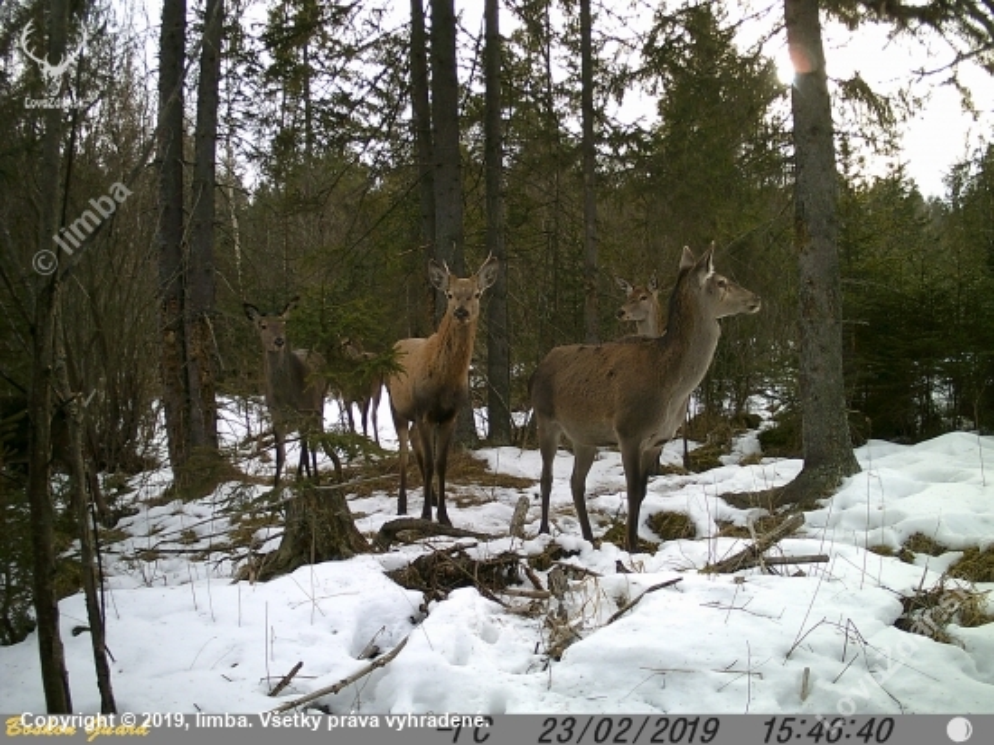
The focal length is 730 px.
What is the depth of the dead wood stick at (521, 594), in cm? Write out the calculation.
Edges: (498, 592), (549, 598)
Real size ≈ 29.8 cm
Size in pixels = √((549 − 498)² + (598 − 592)²) = 51 px
Distance = focal length × real size / size in pixels = 730 × 29.8 / 51 = 426.5 cm
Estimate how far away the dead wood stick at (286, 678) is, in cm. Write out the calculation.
Edges: (302, 662), (270, 696)
Real size ≈ 20.9 cm
Size in pixels = √((302 − 270)² + (696 − 662)²) = 47 px
Distance = focal length × real size / size in pixels = 730 × 20.9 / 47 = 324.6 cm
